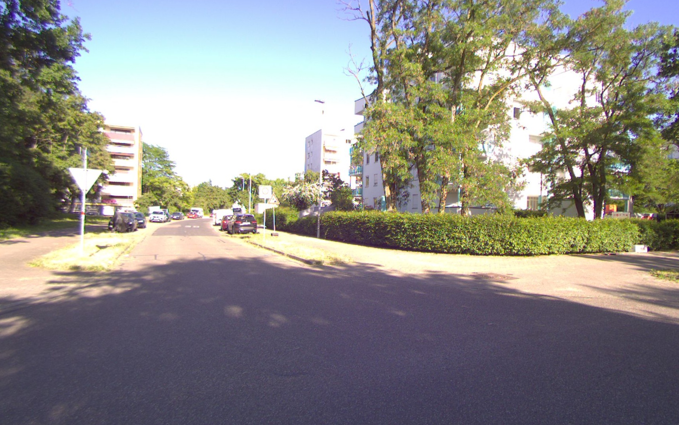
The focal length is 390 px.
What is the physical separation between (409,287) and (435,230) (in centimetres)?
761

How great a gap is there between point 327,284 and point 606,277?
7897 mm

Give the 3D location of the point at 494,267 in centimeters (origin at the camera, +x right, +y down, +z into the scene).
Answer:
(476, 163, 1195)

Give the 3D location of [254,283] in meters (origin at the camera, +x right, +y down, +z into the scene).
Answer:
(-1.89, 1.52, 8.66)

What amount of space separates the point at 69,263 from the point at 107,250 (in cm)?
315

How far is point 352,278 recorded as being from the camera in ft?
31.7

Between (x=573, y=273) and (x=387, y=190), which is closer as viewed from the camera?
(x=573, y=273)

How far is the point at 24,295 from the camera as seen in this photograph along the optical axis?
7.32m

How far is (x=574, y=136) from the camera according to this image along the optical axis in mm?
22355

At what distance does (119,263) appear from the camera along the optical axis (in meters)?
11.6

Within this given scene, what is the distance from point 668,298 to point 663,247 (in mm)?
15769

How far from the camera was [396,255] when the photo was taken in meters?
14.8

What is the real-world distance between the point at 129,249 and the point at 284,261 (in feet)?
22.5

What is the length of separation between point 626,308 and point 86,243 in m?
17.4

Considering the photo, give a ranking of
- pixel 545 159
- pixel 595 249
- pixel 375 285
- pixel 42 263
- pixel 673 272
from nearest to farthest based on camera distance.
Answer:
1. pixel 375 285
2. pixel 42 263
3. pixel 673 272
4. pixel 595 249
5. pixel 545 159

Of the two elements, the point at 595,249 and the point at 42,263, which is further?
the point at 595,249

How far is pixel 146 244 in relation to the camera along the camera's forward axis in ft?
58.2

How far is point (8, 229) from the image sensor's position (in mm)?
19938

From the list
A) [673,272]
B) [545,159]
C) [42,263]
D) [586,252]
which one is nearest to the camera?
[42,263]

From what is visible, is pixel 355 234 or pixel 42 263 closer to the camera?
pixel 42 263

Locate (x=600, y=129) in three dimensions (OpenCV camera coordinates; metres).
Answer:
(15.63, -4.77, 23.34)

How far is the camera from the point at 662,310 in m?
7.02

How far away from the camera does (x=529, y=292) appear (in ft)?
28.4
